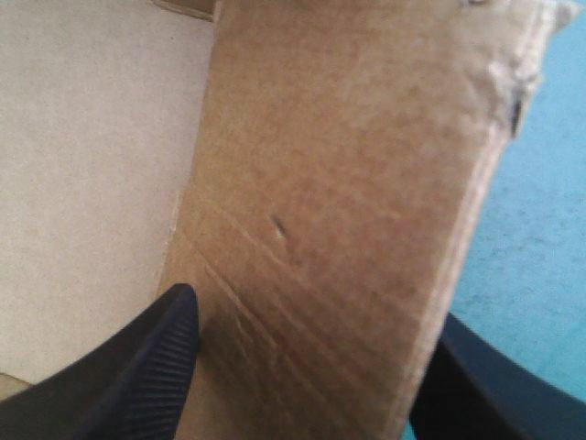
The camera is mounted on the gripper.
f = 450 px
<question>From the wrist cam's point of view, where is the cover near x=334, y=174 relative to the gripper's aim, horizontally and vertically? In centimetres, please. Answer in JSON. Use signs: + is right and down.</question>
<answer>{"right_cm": 0.7, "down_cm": -4.5}</answer>
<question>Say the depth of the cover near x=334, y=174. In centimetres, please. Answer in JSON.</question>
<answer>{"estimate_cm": 9.2}</answer>
